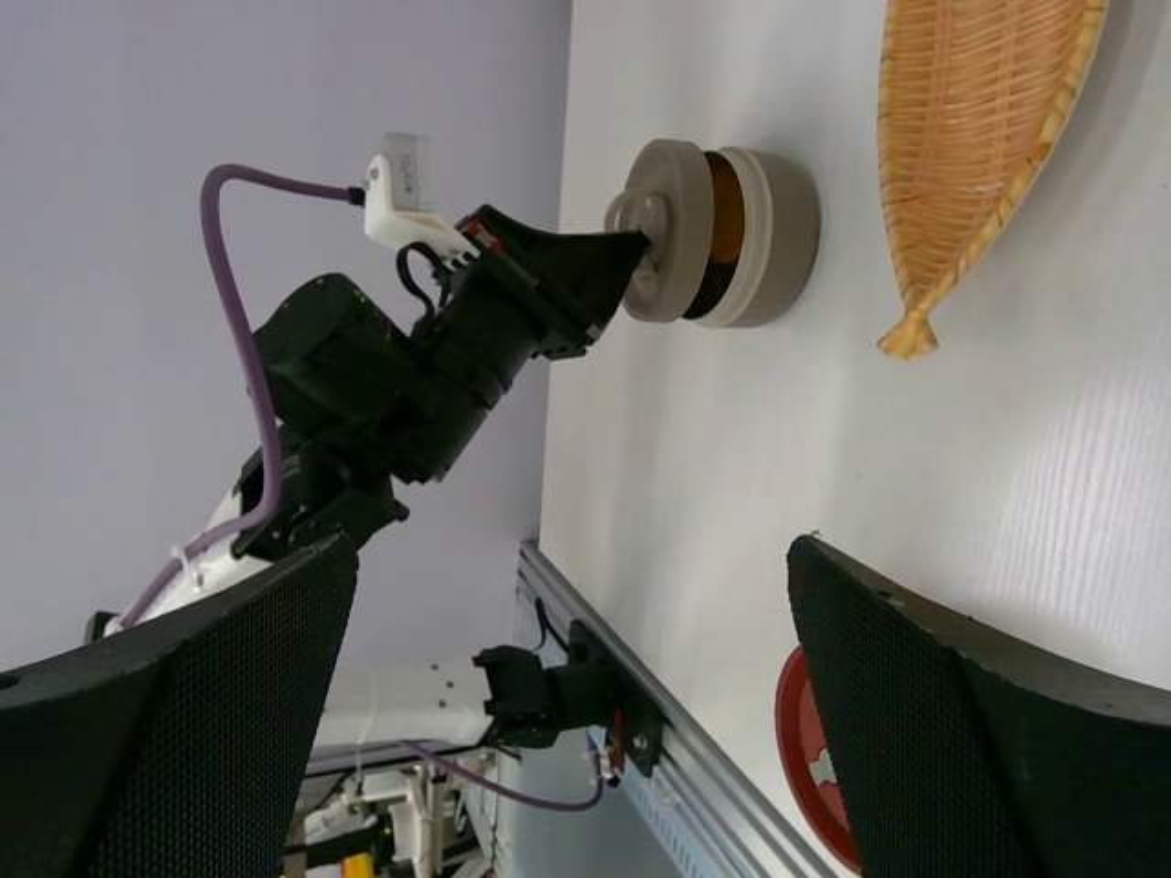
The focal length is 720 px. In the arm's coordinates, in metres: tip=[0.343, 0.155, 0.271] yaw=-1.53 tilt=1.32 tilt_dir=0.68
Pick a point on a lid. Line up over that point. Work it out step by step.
Lid: pixel (665, 202)
Where the gripper would land: right of the image
Error right in the image ≈ -0.243 m
Error up in the image ≈ 0.175 m
Image right, in the arm's axes = (cos(yaw), sin(yaw)) = (cos(-1.53), sin(-1.53)) = (0.041, -0.999)
Image up, in the arm's axes = (-sin(yaw), cos(yaw)) = (0.999, 0.041)
Move = error right * image right + error up * image up = -0.243 * (0.041, -0.999) + 0.175 * (0.999, 0.041) = (0.165, 0.250) m
New position = tip + move = (0.343, 0.155) + (0.165, 0.250) = (0.508, 0.405) m
Length of the move = sqrt(0.165^2 + 0.250^2) = 0.300 m
Lined up already (within 0.02 m)? 0.300 >= 0.02, so no
